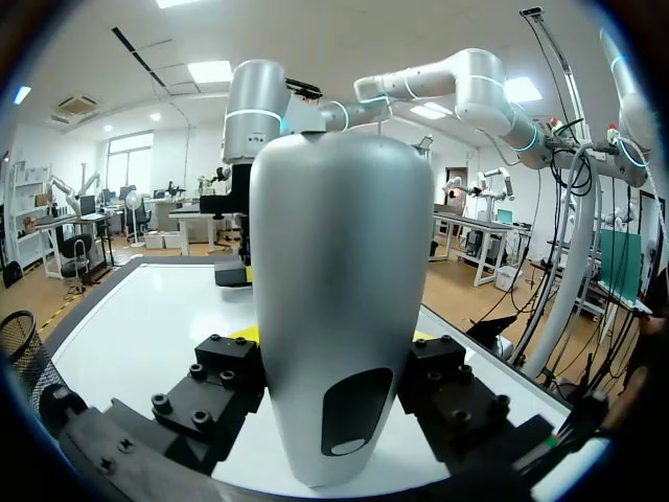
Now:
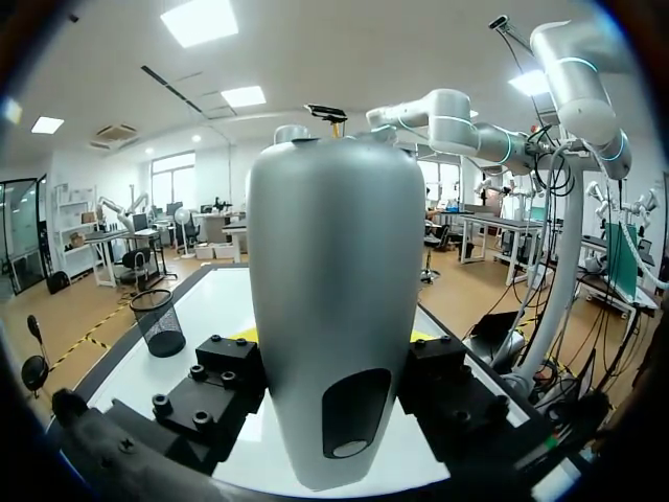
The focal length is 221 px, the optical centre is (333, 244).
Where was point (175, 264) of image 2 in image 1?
[124, 253]
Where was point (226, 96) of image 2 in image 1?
[192, 70]
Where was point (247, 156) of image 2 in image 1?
[206, 139]
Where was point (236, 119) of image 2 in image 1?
[199, 97]
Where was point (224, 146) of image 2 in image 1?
[183, 127]
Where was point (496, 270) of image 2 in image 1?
[461, 270]
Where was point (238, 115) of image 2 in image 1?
[202, 93]
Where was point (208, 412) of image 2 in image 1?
on the gripper
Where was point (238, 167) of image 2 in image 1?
[196, 151]
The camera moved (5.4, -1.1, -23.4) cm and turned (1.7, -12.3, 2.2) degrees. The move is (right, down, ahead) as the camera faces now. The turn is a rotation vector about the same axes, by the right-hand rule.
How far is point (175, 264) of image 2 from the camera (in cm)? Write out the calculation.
Match in image 1: (124, 253)
Lens distortion: too large to triangulate
Depth ≈ 316.4 cm
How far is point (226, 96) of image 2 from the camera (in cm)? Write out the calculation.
Match in image 1: (192, 70)
Lens distortion: too large to triangulate
Depth ≈ 244.4 cm
